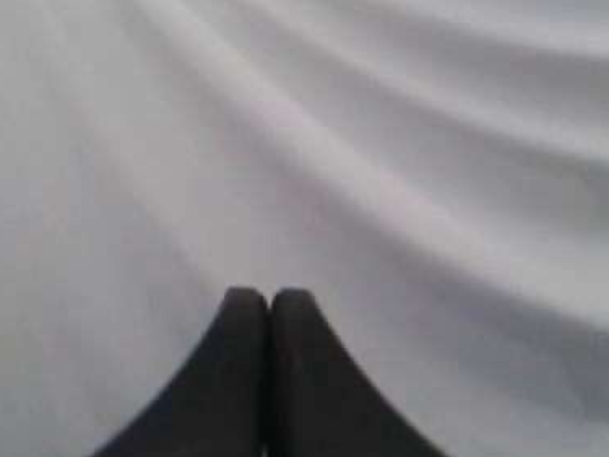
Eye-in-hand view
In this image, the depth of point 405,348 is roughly 1.217 m.
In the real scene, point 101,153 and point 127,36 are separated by 0.179 m, point to point.
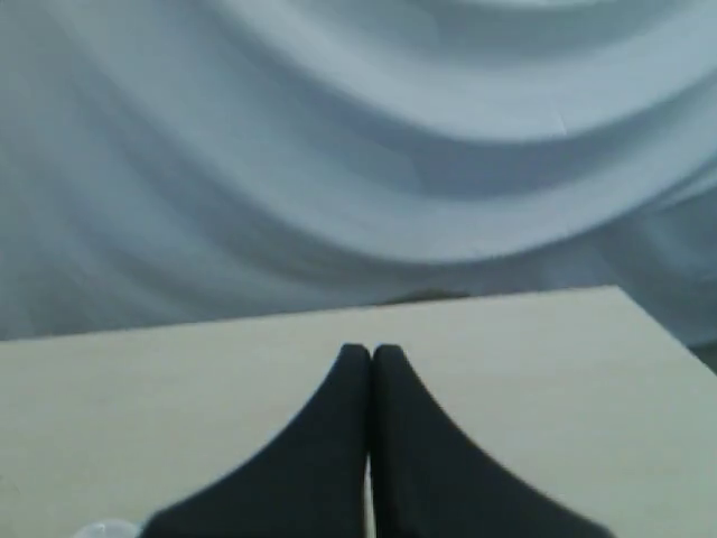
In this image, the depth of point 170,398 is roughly 0.560 m.
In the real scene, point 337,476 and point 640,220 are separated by 1.399 m, point to point.
